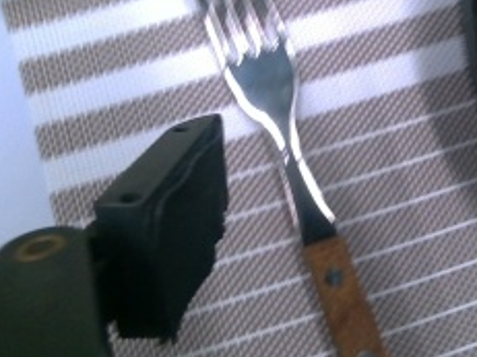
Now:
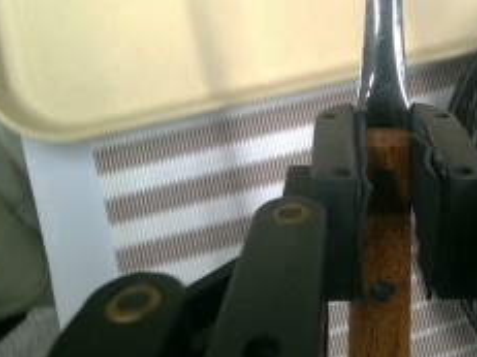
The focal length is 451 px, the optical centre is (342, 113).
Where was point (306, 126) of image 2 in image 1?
out of view
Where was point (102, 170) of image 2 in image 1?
[13, 25]
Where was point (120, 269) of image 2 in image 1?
[42, 153]
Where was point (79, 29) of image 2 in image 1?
out of view
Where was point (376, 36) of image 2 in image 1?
moved
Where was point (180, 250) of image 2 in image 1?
[120, 126]
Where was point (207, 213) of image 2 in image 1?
[154, 76]
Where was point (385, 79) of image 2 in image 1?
moved
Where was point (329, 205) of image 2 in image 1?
on the gripper
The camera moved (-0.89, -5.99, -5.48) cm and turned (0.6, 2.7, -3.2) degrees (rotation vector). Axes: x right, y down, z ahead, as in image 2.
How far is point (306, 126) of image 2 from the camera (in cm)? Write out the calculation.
Match in image 1: out of view, so can't triangulate
Estimated depth ≈ 21.1 cm
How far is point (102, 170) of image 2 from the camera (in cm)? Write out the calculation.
Match in image 1: (13, 25)
Lens distortion: small
With the camera's turn undone = (13, 25) rotated by (-0.6, -2.7, 3.2) degrees = (-14, 7)
Parallax in y = 7 - 170 = -163 px
Pixels from centre = 7 - 113 = -106 px
Depth = (focal length · move down - pixels from centre · move ahead) / parallax = (451 · (-5.99) - (-106) · (-5.48)) / (-163) = (-2701.49 - 580.88) / (-163) = -3282.37 / (-163) = 20.1 cm
